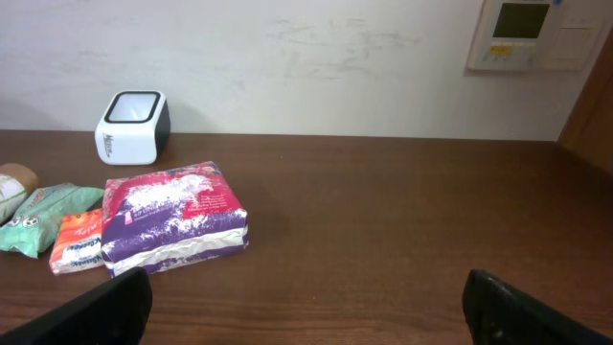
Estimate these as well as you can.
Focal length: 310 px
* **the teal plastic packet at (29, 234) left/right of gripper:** left
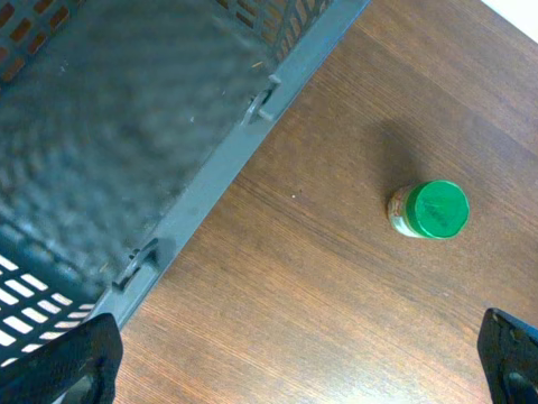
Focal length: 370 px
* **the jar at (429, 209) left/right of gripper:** right
